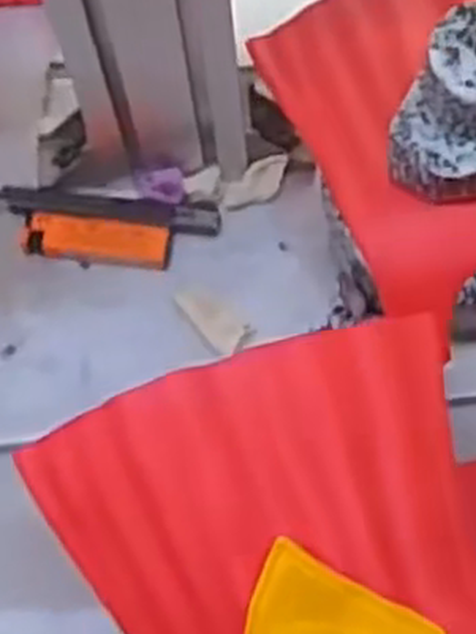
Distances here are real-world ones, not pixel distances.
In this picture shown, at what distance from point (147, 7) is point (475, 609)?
29.7 cm

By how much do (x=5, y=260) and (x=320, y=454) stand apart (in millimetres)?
260

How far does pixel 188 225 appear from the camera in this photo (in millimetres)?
580

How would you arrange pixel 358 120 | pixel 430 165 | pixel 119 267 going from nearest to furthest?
pixel 430 165, pixel 358 120, pixel 119 267

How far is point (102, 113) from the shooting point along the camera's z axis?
535 millimetres

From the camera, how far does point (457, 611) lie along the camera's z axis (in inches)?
15.06

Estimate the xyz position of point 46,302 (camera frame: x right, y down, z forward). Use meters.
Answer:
(-0.104, -0.007, 0.569)

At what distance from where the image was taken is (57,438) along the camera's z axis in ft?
1.37

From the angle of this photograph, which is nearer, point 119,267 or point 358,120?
point 358,120

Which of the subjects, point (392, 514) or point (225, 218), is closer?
point (392, 514)

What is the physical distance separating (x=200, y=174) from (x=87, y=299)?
3.66 inches

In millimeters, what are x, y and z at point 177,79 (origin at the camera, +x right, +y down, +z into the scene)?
(-29, -114, 516)

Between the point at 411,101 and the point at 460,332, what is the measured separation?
0.426 feet

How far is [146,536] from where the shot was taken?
1.307ft

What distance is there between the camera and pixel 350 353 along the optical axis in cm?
41.2

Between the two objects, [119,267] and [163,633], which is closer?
[163,633]

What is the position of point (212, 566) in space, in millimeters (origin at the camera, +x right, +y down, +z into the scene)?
(-10, 97, 390)

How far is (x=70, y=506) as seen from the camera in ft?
1.36

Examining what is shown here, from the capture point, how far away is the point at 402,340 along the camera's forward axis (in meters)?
0.43

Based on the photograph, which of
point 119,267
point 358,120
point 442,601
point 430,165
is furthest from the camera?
point 119,267

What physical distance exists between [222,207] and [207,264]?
3.5cm

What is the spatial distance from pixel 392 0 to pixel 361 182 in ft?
0.35

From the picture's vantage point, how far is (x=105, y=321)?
0.56 meters
